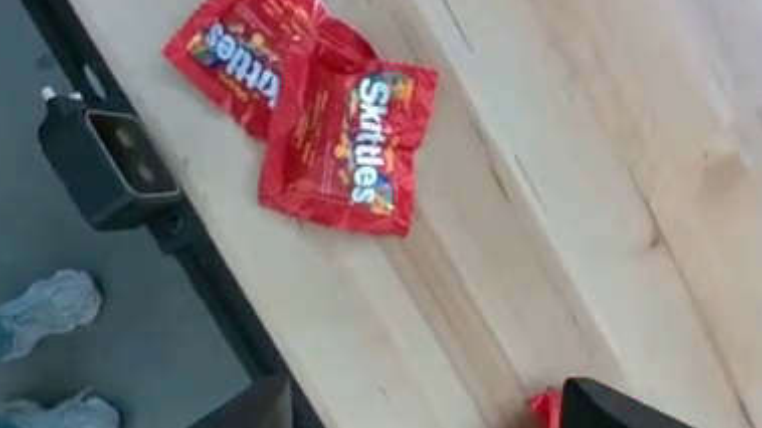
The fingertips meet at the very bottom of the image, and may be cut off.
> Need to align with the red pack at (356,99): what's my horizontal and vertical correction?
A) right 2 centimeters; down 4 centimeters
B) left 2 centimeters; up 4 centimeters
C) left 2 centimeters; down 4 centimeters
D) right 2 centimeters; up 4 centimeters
B
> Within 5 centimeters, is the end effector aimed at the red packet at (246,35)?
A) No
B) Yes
A
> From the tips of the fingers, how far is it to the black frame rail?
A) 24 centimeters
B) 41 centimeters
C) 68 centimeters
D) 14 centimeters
A
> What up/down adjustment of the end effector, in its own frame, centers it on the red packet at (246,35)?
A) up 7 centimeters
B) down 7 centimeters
A
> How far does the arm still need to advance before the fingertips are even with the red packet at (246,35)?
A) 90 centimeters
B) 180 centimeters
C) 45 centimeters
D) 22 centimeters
D
